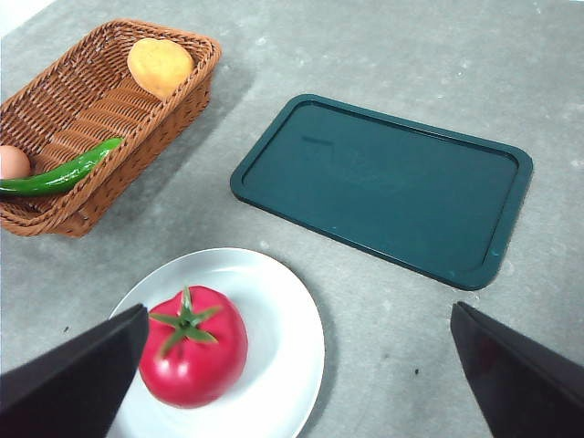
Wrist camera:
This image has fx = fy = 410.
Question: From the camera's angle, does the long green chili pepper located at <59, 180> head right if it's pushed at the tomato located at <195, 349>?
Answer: yes

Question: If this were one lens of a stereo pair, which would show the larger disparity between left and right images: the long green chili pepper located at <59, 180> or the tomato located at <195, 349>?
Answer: the tomato

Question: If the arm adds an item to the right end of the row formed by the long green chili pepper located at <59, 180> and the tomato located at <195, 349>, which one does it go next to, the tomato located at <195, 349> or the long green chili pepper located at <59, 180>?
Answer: the tomato

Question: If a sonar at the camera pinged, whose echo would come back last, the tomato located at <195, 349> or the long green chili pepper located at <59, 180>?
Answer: the long green chili pepper

